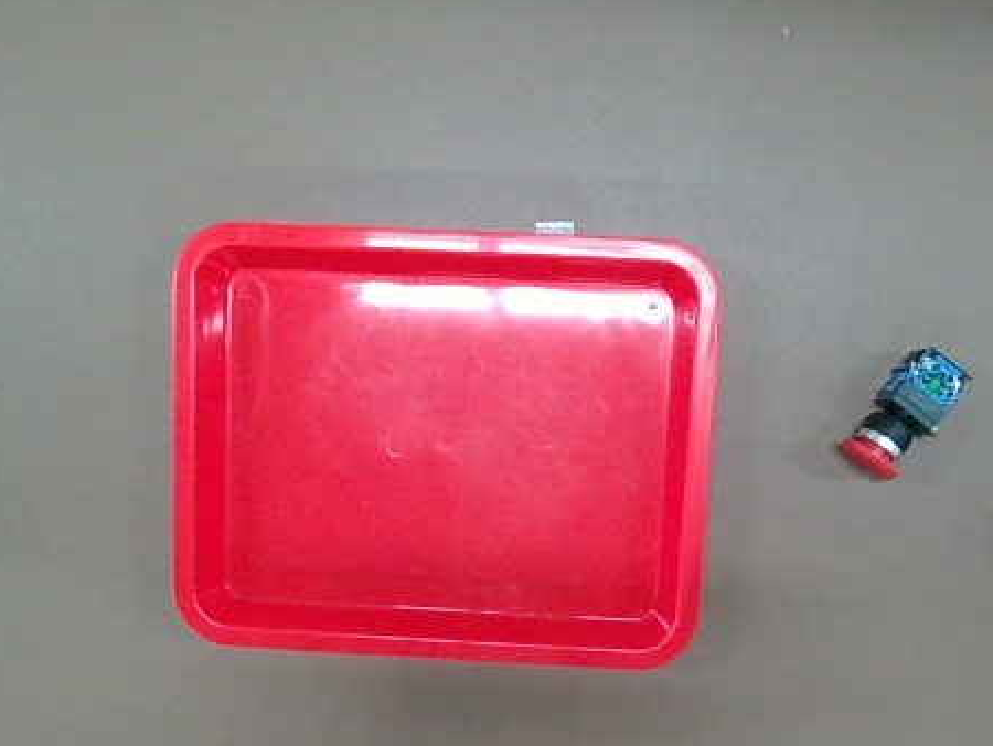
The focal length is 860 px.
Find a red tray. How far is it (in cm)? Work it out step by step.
Pixel: (444, 433)
Edges: (175, 432), (708, 457)
Span in the image = √((708 − 175)² + (457 − 432)²) = 534 px
Actual span ≈ 32.9 cm
Depth = focal length × actual span / span in the image = 860 × 32.9 / 534 = 53.0 cm
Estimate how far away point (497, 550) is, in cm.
55.9
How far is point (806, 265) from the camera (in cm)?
53.2
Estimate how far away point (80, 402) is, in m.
0.560
